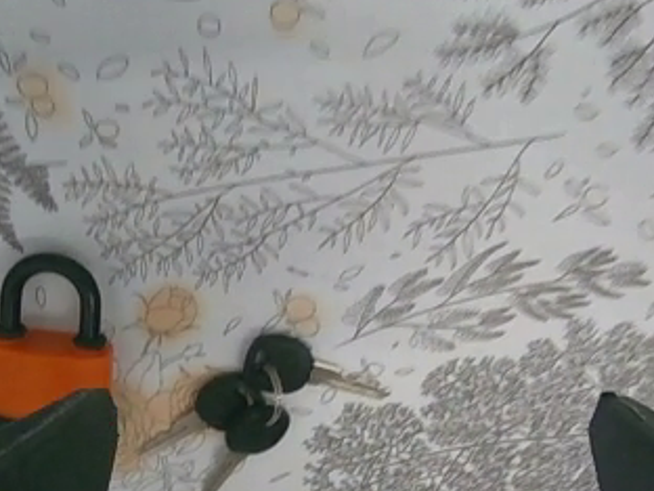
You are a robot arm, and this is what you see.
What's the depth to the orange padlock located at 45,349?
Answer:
27.0cm.
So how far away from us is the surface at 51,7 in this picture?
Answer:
24.4cm.
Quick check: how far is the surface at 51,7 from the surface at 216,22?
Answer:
4.7cm.
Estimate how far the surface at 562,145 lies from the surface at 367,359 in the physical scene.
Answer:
10.0cm.
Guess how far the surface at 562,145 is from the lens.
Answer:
26.5cm.
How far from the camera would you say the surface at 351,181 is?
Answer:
26.7cm.
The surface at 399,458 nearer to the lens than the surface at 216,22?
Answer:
No.
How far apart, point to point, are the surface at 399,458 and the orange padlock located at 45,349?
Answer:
13.6cm.
